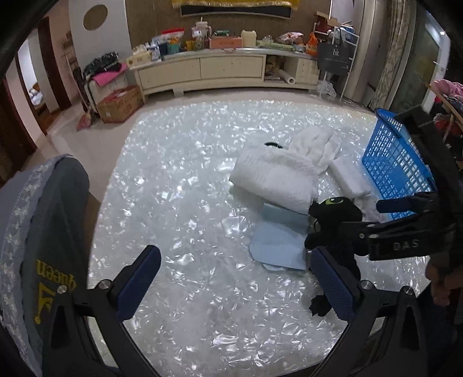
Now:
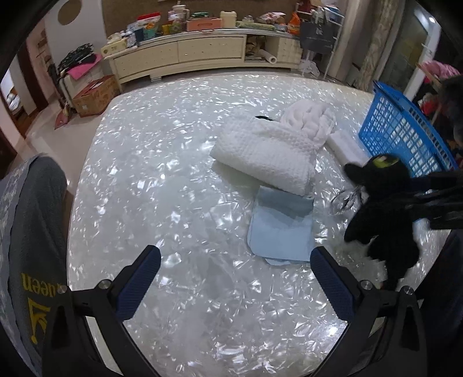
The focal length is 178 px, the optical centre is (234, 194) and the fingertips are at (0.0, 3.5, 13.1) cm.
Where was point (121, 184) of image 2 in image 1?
[147, 193]
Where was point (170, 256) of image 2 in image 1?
[184, 255]
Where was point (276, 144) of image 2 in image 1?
[283, 170]
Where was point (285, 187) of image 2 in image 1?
[289, 206]
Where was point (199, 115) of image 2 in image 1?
[218, 139]
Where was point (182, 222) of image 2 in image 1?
[197, 229]
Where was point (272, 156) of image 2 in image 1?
[279, 179]
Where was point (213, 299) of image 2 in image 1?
[216, 294]
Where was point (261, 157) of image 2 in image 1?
[270, 180]
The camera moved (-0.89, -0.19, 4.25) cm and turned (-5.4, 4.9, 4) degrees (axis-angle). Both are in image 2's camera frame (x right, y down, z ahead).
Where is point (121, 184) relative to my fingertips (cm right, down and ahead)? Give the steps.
In image 1: (147, 193)
Lens distortion: too large to triangulate
Depth by eye ≈ 20.9 cm
Right of the camera ≈ -15.6 cm
Down from the camera ≈ -1.3 cm
Offset = (right, down, depth) - fingertips = (-15.6, -1.3, 20.9) - (0.0, 3.5, 13.1) = (-15.6, -4.8, 7.8) cm
Between the fingers? no
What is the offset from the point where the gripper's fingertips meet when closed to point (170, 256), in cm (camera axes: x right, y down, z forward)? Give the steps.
In image 1: (184, 255)
Lens distortion: small
Without the rotation = (184, 255) rotated by (5.4, -4.9, -4) degrees = (173, 242)
Disparity in y = 242 - 256 = -14 px
Pixels from centre = 242 - 194 = 48 px
Depth = (focal length · move down - pixels from centre · move ahead) / disparity = (178 · (-0.19) - 48 · 4.25) / (-14) = (-33.82 - 204) / (-14) = -237.82 / (-14) = 17.0 cm
Right of the camera ≈ -6.8 cm
Down from the camera ≈ 6.5 cm
Offset = (right, down, depth) - fingertips = (-6.8, 6.5, 17.0) - (0.0, 3.5, 13.1) = (-6.8, 3.0, 3.9) cm
Between the fingers? no
